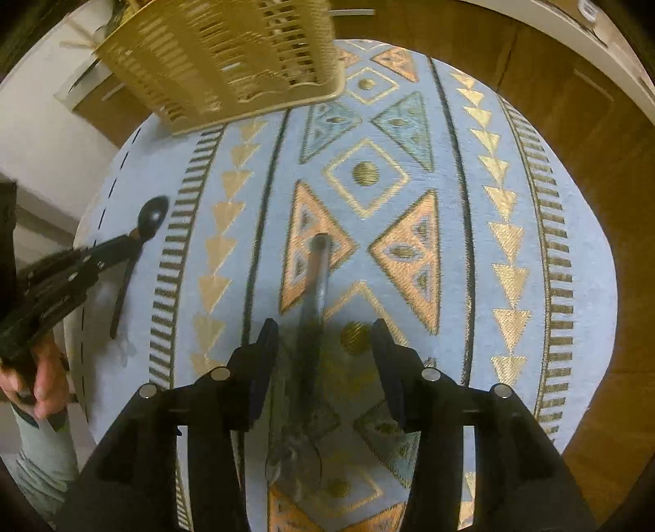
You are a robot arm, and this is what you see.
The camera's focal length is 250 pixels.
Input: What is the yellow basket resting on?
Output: It is resting on the round surface covered with a pale blue patterned cloth.
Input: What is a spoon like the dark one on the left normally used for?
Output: It is normally used for stirring, scooping or eating food.
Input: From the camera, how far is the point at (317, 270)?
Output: 14.6 cm
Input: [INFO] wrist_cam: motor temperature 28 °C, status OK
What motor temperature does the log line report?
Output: 28 °C
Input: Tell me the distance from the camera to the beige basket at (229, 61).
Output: 13.0 cm
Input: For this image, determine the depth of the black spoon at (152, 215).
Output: 17.9 cm
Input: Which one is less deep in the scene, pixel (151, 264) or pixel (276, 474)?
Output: pixel (276, 474)
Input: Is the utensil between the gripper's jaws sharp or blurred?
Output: It looks blurred and partly see-through, as if it were ghosted by motion.
